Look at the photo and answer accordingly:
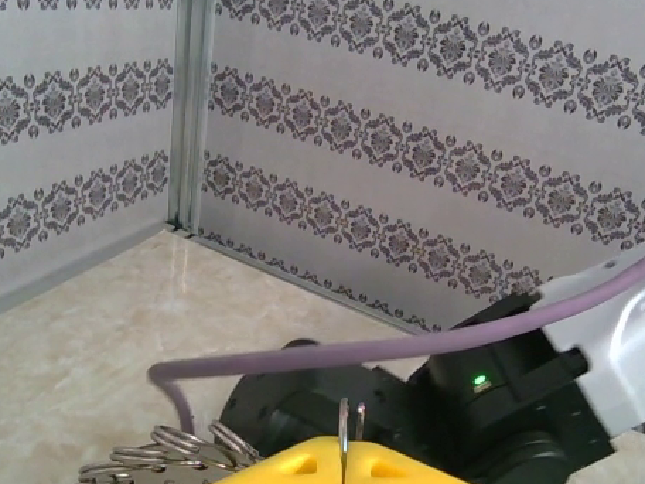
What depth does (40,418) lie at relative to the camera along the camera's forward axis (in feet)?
1.653

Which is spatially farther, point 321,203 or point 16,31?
point 321,203

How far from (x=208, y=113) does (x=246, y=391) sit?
0.644 meters

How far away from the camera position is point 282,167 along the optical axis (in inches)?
32.33

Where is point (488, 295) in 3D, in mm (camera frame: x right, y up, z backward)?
(226, -72, -746)

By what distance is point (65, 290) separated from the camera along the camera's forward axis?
2.215 feet

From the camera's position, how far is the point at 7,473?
45.0cm

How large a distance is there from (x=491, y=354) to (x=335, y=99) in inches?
21.79

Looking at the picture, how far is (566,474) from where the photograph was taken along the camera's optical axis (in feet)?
0.744

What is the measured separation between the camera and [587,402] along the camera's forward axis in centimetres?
22.6

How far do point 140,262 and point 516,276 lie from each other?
0.501 m

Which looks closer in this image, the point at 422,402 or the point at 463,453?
the point at 463,453

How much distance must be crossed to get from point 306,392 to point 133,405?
0.360 metres

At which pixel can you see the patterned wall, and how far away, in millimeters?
(463, 135), 688 millimeters

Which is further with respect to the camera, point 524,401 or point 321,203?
point 321,203

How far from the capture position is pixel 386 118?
0.724m

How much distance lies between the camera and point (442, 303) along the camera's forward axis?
2.566ft

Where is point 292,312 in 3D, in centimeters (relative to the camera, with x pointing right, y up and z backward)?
(-3.8, -9.0, -71.6)
